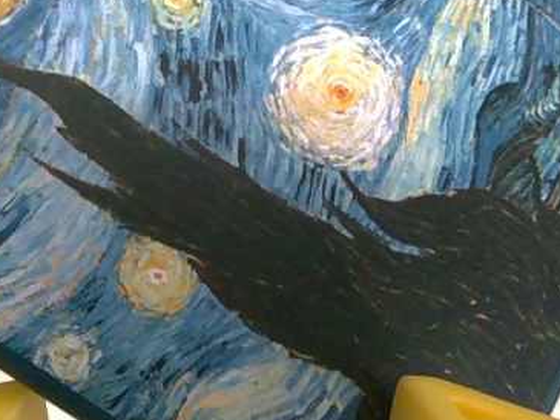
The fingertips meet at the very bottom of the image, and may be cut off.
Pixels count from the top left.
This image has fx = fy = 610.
What is the depth gap between the gripper fingertips and the Starry Night box located at (240,124), along the approach direction only? (Unit: cm)
Around 1.8 cm
Sideways adjustment for the Starry Night box located at (240,124)? (Unit: cm)
Right by 0.3 cm
How much up or down, in end-effector terms, separates the jaws' aim from the Starry Night box located at (240,124)? (Unit: cm)
Up by 4.1 cm
